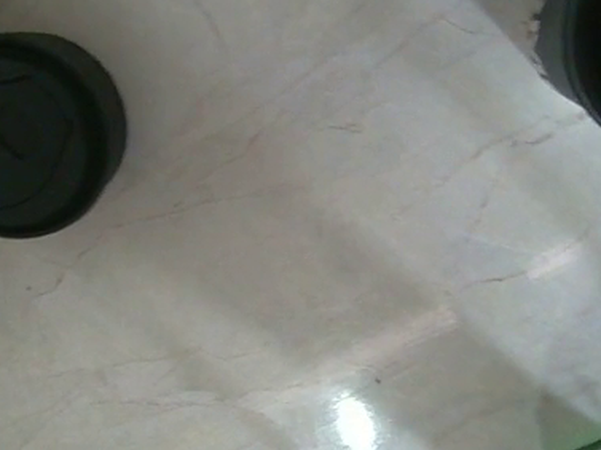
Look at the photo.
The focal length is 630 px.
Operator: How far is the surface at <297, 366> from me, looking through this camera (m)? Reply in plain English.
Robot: About 0.356 m.
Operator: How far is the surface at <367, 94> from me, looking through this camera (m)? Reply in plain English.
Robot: About 0.316 m.
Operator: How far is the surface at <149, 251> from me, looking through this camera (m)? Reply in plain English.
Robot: About 0.346 m.
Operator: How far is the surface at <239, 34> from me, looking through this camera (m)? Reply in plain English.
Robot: About 0.313 m.
